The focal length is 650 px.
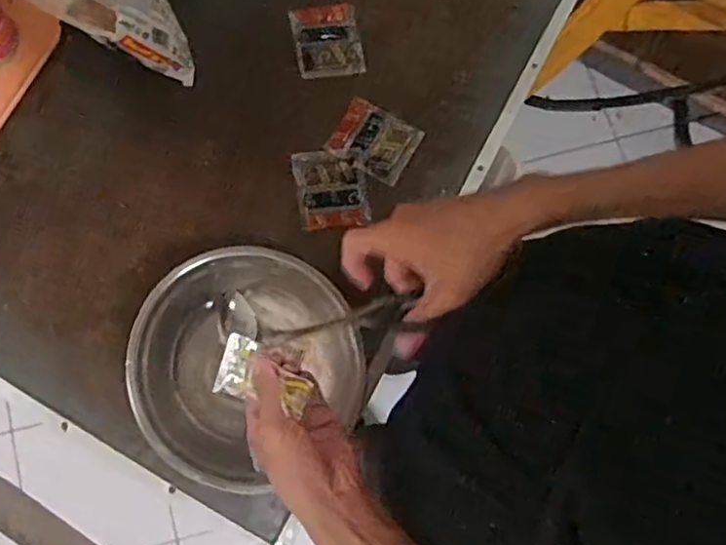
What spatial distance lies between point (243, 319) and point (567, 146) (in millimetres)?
1251

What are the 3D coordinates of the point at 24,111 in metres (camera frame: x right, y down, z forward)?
(-0.370, -0.177, 0.652)

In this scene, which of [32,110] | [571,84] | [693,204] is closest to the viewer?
[693,204]

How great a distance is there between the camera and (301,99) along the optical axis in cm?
72.5

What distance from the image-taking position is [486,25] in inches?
30.25

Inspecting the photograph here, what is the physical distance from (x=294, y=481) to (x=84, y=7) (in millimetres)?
475

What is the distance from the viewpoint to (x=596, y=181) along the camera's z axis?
1.621 ft

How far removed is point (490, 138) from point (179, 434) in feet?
1.50

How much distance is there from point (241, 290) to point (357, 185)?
168mm

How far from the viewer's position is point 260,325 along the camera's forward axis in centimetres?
66.4

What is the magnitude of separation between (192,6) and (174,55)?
7.4cm

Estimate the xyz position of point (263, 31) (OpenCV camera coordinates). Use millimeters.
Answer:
(-114, -275, 720)

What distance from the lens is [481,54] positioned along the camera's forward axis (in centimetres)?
76.4

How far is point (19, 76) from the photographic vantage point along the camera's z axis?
65.3 cm

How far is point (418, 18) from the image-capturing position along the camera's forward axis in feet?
2.48

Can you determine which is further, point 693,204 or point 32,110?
point 32,110

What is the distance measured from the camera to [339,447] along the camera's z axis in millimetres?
531

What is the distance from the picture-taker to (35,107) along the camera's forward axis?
655mm

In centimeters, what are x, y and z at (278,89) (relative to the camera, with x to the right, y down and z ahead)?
(-9.6, -20.6, 71.5)

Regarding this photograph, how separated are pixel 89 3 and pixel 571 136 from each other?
4.400 ft

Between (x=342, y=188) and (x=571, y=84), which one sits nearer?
(x=342, y=188)

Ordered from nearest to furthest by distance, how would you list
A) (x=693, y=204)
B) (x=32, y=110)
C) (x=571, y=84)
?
(x=693, y=204) < (x=32, y=110) < (x=571, y=84)
